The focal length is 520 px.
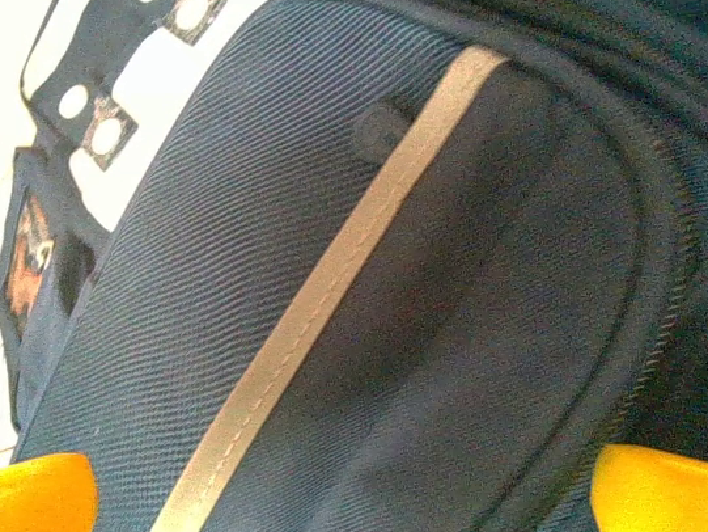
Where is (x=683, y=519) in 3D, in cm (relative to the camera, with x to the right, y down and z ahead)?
(4.5, 3.4, 7.0)

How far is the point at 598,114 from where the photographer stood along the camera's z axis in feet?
0.313

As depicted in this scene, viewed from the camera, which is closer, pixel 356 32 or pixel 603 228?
pixel 603 228

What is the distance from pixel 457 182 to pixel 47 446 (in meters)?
0.161

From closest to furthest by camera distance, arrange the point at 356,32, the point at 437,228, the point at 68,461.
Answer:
the point at 68,461 < the point at 437,228 < the point at 356,32

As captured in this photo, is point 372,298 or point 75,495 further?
point 372,298

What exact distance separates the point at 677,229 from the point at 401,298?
50 mm

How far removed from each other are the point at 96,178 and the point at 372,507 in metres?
0.175

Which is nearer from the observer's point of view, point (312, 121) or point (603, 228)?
point (603, 228)

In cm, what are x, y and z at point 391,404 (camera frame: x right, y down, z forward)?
(0.8, 2.9, 10.9)

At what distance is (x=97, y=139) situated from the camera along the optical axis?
21.6 cm

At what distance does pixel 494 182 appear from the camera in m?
0.102

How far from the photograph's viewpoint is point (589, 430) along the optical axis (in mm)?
89

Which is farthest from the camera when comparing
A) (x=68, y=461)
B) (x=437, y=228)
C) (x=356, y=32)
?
(x=356, y=32)

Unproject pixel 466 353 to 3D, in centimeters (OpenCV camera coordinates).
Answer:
(2.2, 1.7, 10.3)

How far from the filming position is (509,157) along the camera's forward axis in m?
0.101

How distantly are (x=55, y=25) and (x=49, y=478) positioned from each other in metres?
0.282

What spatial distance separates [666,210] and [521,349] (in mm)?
33

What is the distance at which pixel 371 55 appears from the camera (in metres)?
0.126

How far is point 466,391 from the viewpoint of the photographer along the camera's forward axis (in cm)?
10.1

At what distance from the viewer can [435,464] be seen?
0.101 metres

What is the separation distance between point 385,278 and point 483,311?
21 millimetres

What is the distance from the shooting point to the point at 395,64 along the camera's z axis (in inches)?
4.76
